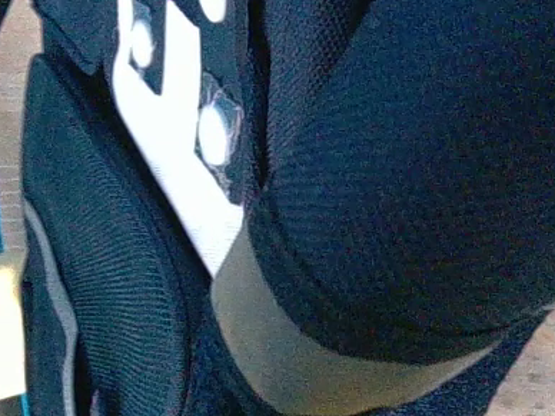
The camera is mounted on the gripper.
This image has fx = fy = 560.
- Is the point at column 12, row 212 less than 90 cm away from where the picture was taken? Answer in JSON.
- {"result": true}
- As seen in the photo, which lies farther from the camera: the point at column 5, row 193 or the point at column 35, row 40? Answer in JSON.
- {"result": "point at column 5, row 193"}
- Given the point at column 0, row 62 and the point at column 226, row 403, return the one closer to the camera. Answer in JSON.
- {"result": "point at column 226, row 403"}
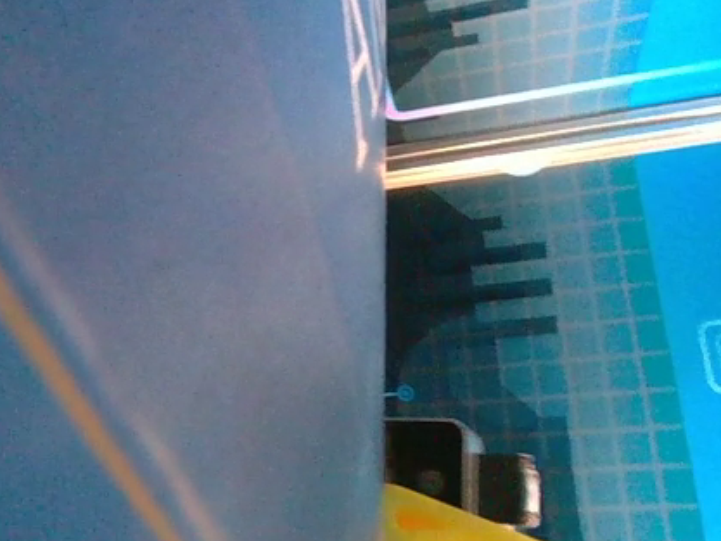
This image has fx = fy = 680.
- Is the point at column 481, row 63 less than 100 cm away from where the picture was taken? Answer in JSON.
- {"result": true}
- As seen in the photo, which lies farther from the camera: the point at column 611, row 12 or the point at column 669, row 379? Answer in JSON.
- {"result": "point at column 669, row 379"}
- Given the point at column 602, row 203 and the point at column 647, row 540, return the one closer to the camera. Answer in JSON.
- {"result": "point at column 647, row 540"}
